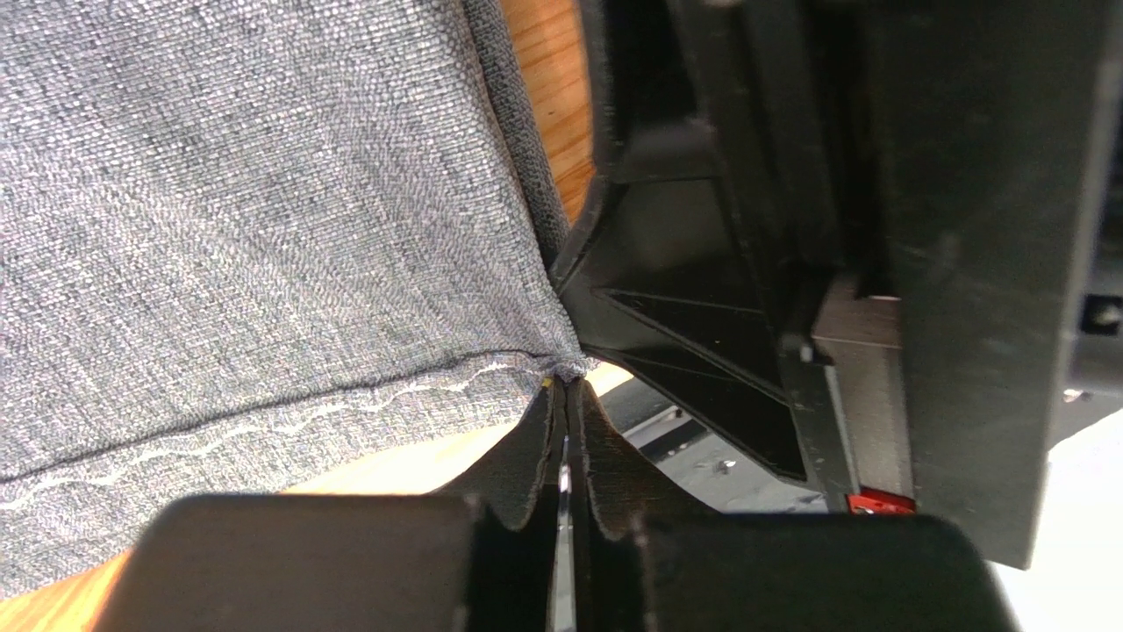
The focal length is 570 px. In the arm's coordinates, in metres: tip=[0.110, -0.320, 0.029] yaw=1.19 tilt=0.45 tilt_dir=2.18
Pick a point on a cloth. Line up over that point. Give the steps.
Cloth: pixel (282, 312)
Spot straight below the gripper: (556, 368)
Error right in the image: about -0.067 m
Error up in the image: about 0.024 m
Image right, in the arm's axes = (cos(yaw), sin(yaw)) = (cos(1.19), sin(1.19)) = (0.372, 0.928)
Image up, in the arm's axes = (-sin(yaw), cos(yaw)) = (-0.928, 0.372)
Move = error right * image right + error up * image up = -0.067 * (0.372, 0.928) + 0.024 * (-0.928, 0.372) = (-0.047, -0.053) m
New position = tip + move = (0.110, -0.320) + (-0.047, -0.053) = (0.063, -0.373) m
Distance to move = sqrt((-0.047)^2 + (-0.053)^2) = 0.071 m
Already lined up (within 0.02 m)? 0.071 >= 0.02, so no
